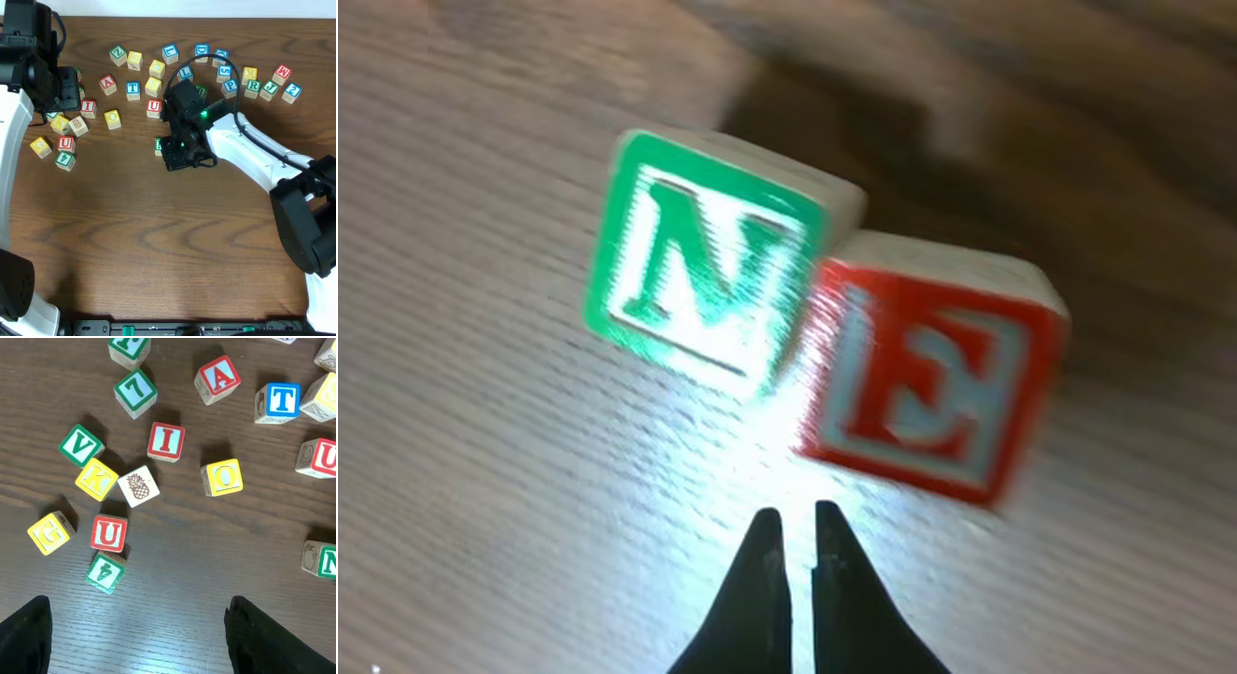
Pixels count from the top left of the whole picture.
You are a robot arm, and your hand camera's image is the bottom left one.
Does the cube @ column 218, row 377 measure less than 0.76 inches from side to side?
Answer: Nope
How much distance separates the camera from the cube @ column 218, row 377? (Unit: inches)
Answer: 10.7 inches
